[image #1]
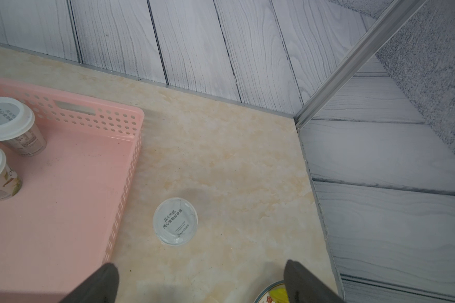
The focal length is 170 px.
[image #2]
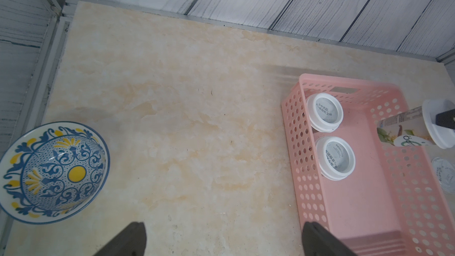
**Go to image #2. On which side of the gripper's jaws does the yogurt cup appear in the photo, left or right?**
right

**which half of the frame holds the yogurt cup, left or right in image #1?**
left

